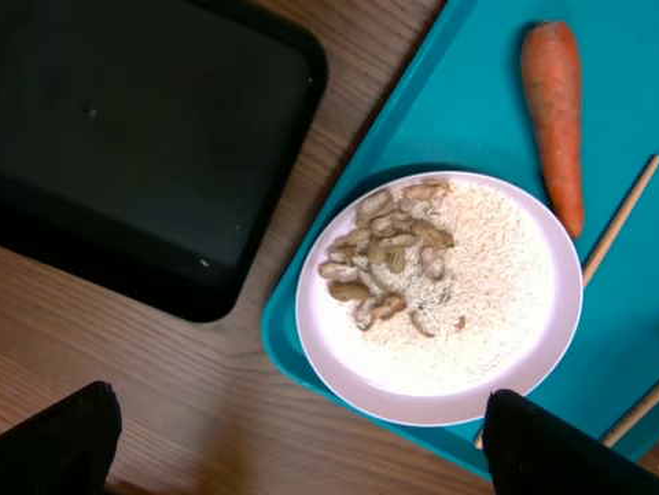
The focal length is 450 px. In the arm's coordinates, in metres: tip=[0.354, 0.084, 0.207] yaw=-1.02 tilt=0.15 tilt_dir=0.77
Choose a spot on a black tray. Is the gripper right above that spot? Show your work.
Black tray: pixel (87, 124)
Where the gripper would land: (313, 200)
Offset right in the picture ≈ -0.145 m
Offset up in the picture ≈ 0.048 m
Picture right, in the arm's axes = (cos(yaw), sin(yaw)) = (cos(-1.02), sin(-1.02)) = (0.523, -0.852)
Picture up, in the arm's axes = (-sin(yaw), cos(yaw)) = (0.852, 0.523)
Move = offset right × picture right + offset up × picture up = -0.145 × (0.523, -0.852) + 0.048 × (0.852, 0.523) = (-0.035, 0.149) m
Goal = tip + move = (0.354, 0.084) + (-0.035, 0.149) = (0.319, 0.233) m
Length of the move = √((-0.035)² + 0.149²) = 0.153 m
Lined up (within 0.02 m)? 0.153 ≥ 0.02, so no
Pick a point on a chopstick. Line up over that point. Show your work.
Chopstick: pixel (626, 206)
Where the gripper would land: (313, 200)
Offset right in the picture ≈ 0.199 m
Offset up in the picture ≈ 0.002 m
Picture right, in the arm's axes = (cos(yaw), sin(yaw)) = (cos(-1.02), sin(-1.02)) = (0.523, -0.852)
Picture up, in the arm's axes = (-sin(yaw), cos(yaw)) = (0.852, 0.523)
Move = offset right × picture right + offset up × picture up = 0.199 × (0.523, -0.852) + 0.002 × (0.852, 0.523) = (0.106, -0.169) m
Goal = tip + move = (0.354, 0.084) + (0.106, -0.169) = (0.460, -0.085) m
Length of the move = √(0.106² + (-0.169)²) = 0.199 m
Lined up before moving (within 0.02 m)? 0.199 ≥ 0.02, so no
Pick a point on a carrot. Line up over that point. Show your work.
Carrot: pixel (551, 52)
Where the gripper would land: (313, 200)
Offset right in the picture ≈ 0.126 m
Offset up in the picture ≈ 0.089 m
Picture right, in the arm's axes = (cos(yaw), sin(yaw)) = (cos(-1.02), sin(-1.02)) = (0.523, -0.852)
Picture up, in the arm's axes = (-sin(yaw), cos(yaw)) = (0.852, 0.523)
Move = offset right × picture right + offset up × picture up = 0.126 × (0.523, -0.852) + 0.089 × (0.852, 0.523) = (0.142, -0.061) m
Goal = tip + move = (0.354, 0.084) + (0.142, -0.061) = (0.496, 0.023) m
Length of the move = √(0.142² + (-0.061)²) = 0.155 m
Lined up before moving (within 0.02 m)? 0.155 ≥ 0.02, so no
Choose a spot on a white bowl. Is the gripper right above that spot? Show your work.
White bowl: pixel (413, 410)
Where the gripper would land: (313, 200)
Offset right in the picture ≈ 0.077 m
Offset up in the picture ≈ -0.152 m
Picture right, in the arm's axes = (cos(yaw), sin(yaw)) = (cos(-1.02), sin(-1.02)) = (0.523, -0.852)
Picture up, in the arm's axes = (-sin(yaw), cos(yaw)) = (0.852, 0.523)
Move = offset right × picture right + offset up × picture up = 0.077 × (0.523, -0.852) + (-0.152) × (0.852, 0.523) = (-0.089, -0.145) m
Goal = tip + move = (0.354, 0.084) + (-0.089, -0.145) = (0.265, -0.061) m
Length of the move = √((-0.089)² + (-0.145)²) = 0.170 m
Lined up (within 0.02 m)? 0.170 ≥ 0.02, so no
